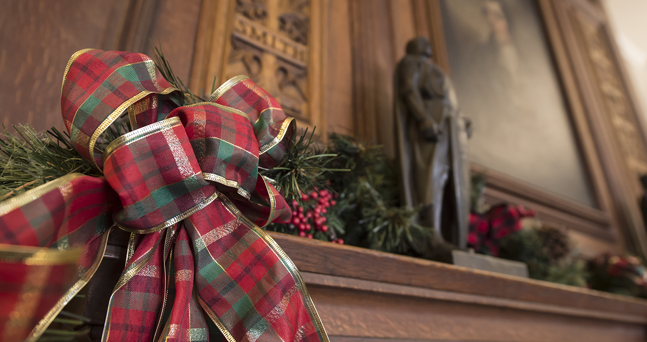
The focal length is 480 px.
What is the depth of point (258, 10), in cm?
103.7
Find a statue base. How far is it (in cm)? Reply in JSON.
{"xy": [489, 263], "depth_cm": 83.0}
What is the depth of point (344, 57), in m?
1.16
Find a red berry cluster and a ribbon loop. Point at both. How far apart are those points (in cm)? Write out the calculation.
Red berry cluster: pixel (313, 215), depth: about 68.7 cm
Ribbon loop: pixel (103, 93), depth: about 44.0 cm
Offset across the image: about 23.1 cm
Depth offset = 68.7 - 44.0 = 24.7 cm
Total distance = sqrt(offset across the image^2 + depth offset^2) = sqrt(23.1^2 + 24.7^2) = 33.8 cm
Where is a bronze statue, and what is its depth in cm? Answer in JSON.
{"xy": [433, 143], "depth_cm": 88.9}
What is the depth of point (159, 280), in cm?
43.7
